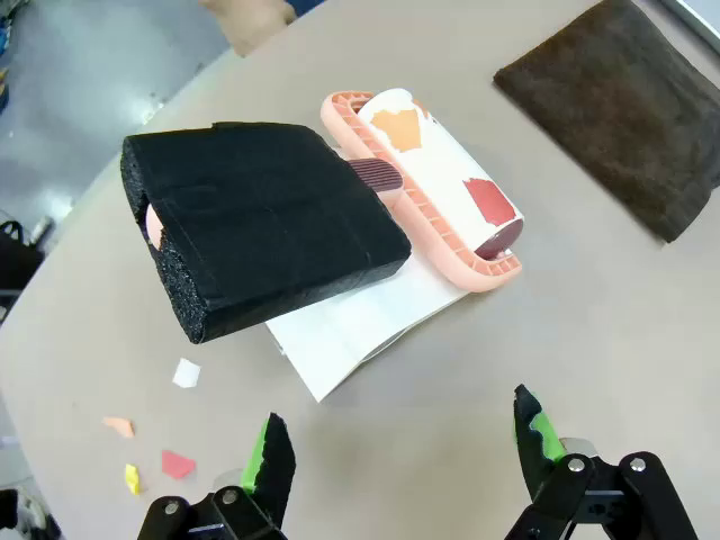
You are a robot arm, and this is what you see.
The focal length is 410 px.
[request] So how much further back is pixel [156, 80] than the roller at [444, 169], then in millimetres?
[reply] Around 1169 mm
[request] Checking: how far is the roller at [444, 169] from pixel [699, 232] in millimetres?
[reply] Around 198 mm
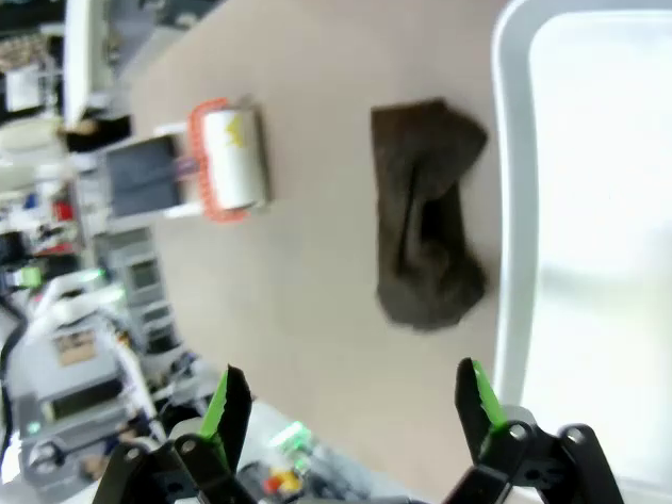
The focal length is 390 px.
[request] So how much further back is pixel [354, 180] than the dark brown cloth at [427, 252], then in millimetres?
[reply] Around 75 mm
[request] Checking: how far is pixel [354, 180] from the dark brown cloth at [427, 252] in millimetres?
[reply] Around 108 mm
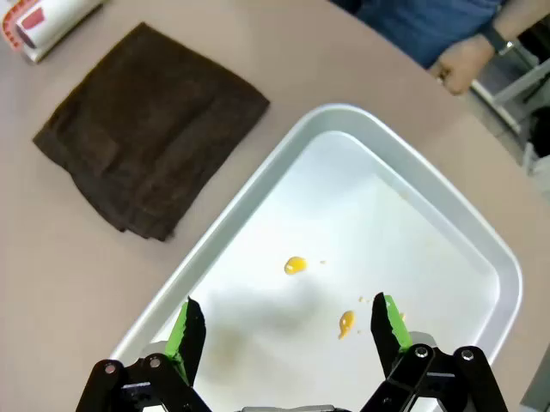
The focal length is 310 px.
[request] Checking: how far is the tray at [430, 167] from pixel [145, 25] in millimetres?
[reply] Around 321 mm
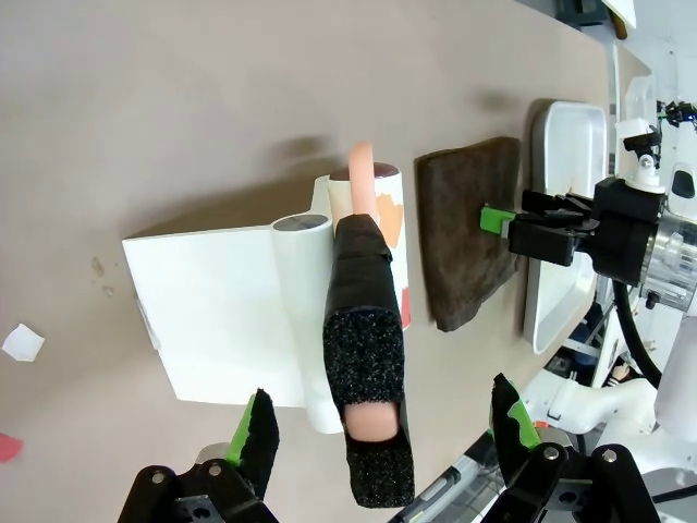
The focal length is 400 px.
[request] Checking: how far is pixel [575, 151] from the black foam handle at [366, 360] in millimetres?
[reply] Around 602 mm
